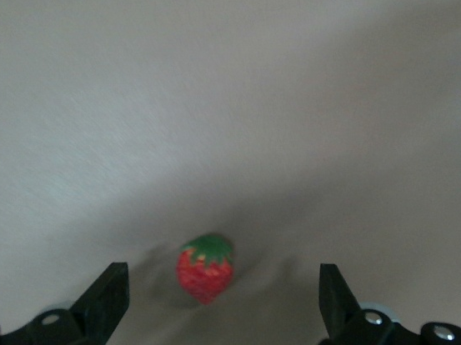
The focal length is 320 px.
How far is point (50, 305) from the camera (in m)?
0.174
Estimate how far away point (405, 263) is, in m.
0.227
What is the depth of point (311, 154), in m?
0.220
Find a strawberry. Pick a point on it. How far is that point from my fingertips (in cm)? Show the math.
Where the fingertips would meet: at (224, 270), depth ≈ 16.4 cm
Strawberry: at (204, 269), depth ≈ 17.2 cm
Forward = object depth − fingertip depth = 17.2 − 16.4 = 0.8 cm
Right of the fingertips ≈ -1.1 cm
Down from the fingertips ≈ 0.2 cm
Distance = √(forward² + right² + down²) = √(0.8² + (-1.1)² + 0.2²) = 1.4 cm
